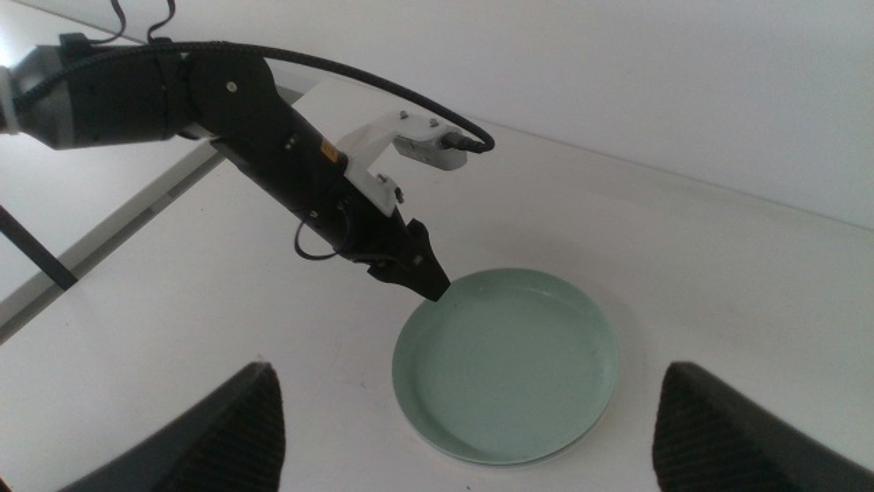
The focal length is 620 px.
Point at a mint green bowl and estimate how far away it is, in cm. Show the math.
Location: (505, 362)
Endpoints: (415, 427), (596, 307)
Size in pixels = sqrt((596 - 415)**2 + (427 - 307)**2) = 217 px
True size ~ 18.4 cm
Distance from the camera = focal length * true size / size in pixels = 620 * 18.4 / 217 = 52.6 cm
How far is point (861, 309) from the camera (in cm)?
50.4
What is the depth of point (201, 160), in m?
0.83
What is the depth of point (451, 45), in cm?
71.4
